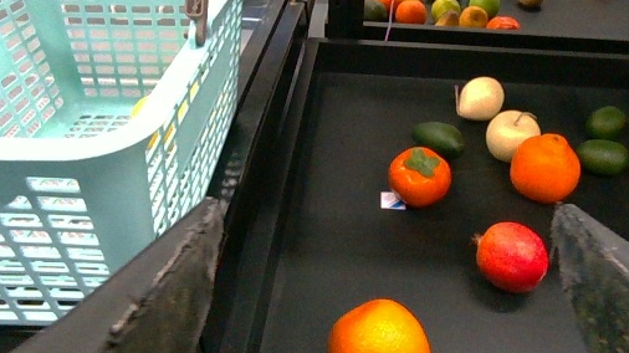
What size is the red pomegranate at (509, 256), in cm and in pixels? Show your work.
Real size ≈ 7.8 cm
Opposite edges: (487, 279), (535, 231)
Apparent size = √((535 − 487)² + (279 − 231)²) = 68 px
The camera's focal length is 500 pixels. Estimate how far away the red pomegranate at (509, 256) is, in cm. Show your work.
Distance = focal length × real size / apparent size = 500 × 7.8 / 68 = 57.4 cm
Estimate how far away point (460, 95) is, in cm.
90.7
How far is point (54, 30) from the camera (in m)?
0.555
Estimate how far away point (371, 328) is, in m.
0.459
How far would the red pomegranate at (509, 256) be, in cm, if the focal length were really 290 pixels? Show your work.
Distance = focal length × real size / apparent size = 290 × 7.8 / 68 = 33.3 cm
